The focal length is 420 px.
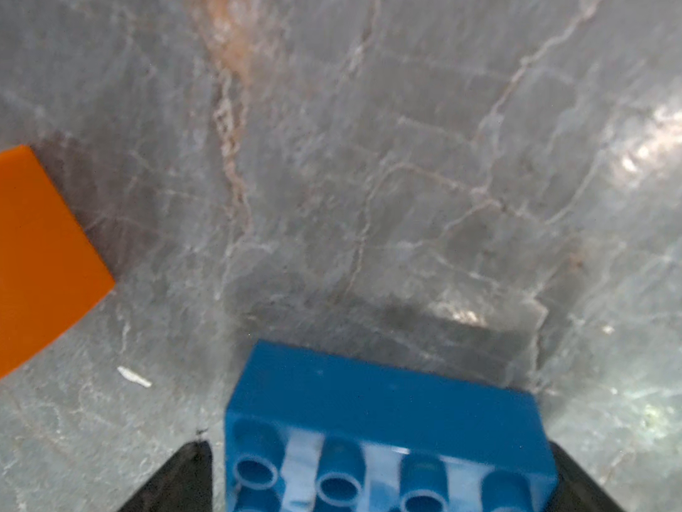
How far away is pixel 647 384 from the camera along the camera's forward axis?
0.288 ft

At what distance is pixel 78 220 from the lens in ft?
0.30

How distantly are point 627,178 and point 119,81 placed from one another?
0.09 meters

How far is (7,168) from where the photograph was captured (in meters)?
0.08

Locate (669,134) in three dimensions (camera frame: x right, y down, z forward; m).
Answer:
(0.054, -0.019, 0.064)

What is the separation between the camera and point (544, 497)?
0.08m

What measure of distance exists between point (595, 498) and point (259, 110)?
3.41 inches

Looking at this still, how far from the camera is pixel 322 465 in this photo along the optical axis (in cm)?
8.0

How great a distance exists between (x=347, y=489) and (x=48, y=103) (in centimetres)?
8.7

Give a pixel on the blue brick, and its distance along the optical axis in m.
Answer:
(387, 408), 0.085 m

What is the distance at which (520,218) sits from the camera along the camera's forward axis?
75 millimetres

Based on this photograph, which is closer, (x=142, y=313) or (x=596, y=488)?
(x=596, y=488)

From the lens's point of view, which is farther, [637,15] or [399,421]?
[399,421]

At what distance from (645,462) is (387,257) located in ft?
0.26

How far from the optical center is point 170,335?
104 mm

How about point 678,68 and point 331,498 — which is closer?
point 678,68

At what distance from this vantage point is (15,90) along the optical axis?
8.0 cm

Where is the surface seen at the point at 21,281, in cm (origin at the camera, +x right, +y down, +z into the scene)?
(-5.7, 0.4, 8.1)
